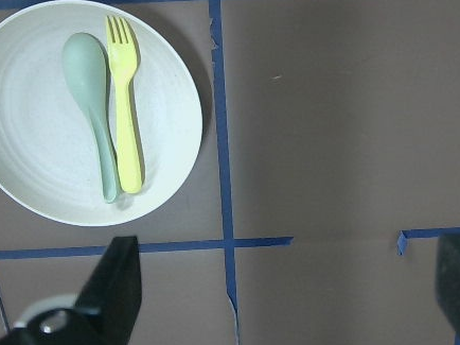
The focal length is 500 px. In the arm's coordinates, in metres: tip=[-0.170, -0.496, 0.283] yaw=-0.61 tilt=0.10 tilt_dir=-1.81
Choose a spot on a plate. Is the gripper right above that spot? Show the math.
Plate: pixel (32, 140)
Going straight down, the gripper lands at: (259, 73)
Error right in the picture ≈ -0.205 m
Error up in the picture ≈ -0.056 m
Picture right, in the arm's axes = (cos(yaw), sin(yaw)) = (cos(-0.61), sin(-0.61)) = (0.820, -0.573)
Picture up, in the arm's axes = (-sin(yaw), cos(yaw)) = (0.573, 0.820)
Move = error right * picture right + error up * picture up = -0.205 * (0.820, -0.573) + (-0.056) * (0.573, 0.820) = (-0.200, 0.072) m
Goal = tip + move = (-0.170, -0.496) + (-0.200, 0.072) = (-0.370, -0.424) m
Length of the move = sqrt((-0.200)^2 + 0.072^2) = 0.213 m
Lined up (within 0.02 m)? 0.213 >= 0.02, so no
